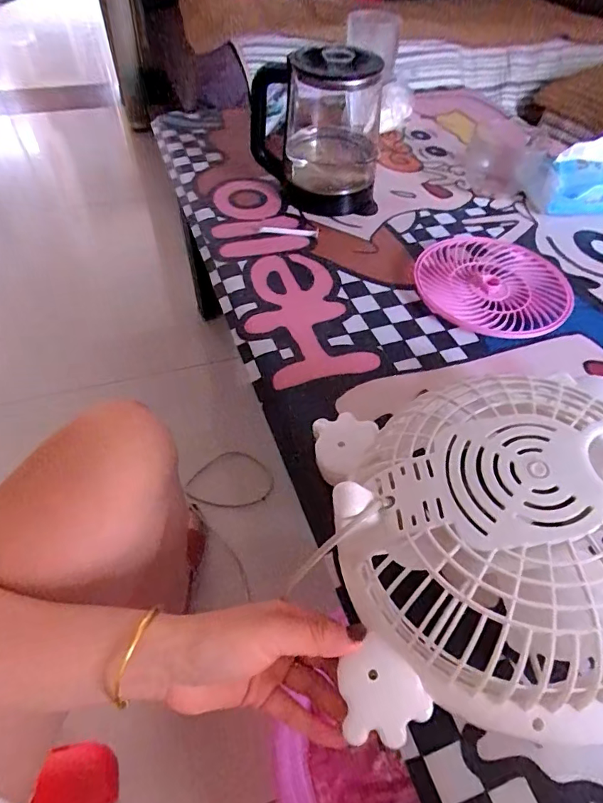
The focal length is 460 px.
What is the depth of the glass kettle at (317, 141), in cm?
63.3
